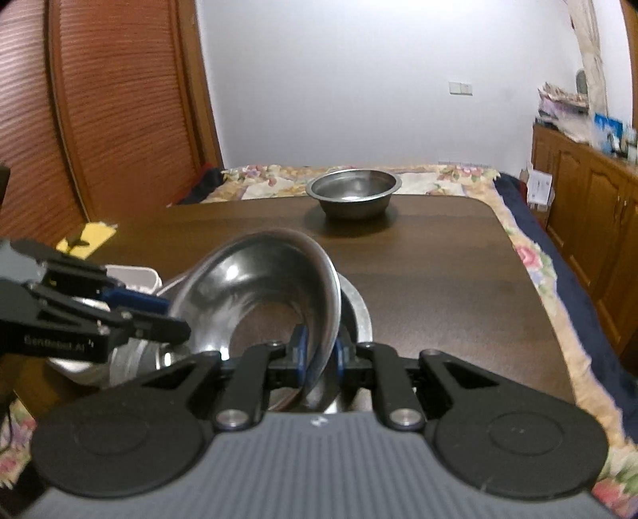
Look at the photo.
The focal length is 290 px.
What depth would a depth sensor at the camera report for the tilted bowl at pixel (263, 280), in m? -> 0.19 m
Pixel (136, 228) further away than pixel (422, 172)? (Y/N) -> N
Estimate how far from the lens pixel (341, 218) is. (in m) -> 0.37 m
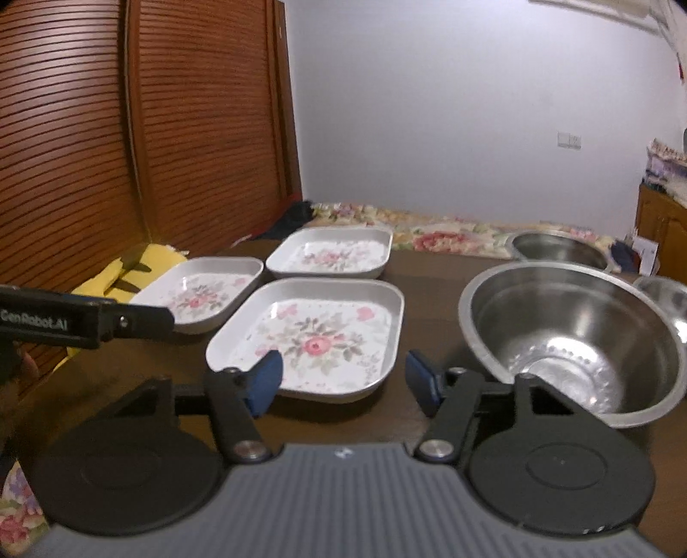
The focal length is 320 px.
What depth would a depth sensor at the camera report for the large steel bowl at pixel (571, 339), in m? -> 0.22 m
Pixel (126, 147) further away than pixel (217, 246)? (Y/N) -> N
Estimate how far from the lens pixel (450, 330) is. (in m) -> 0.27 m
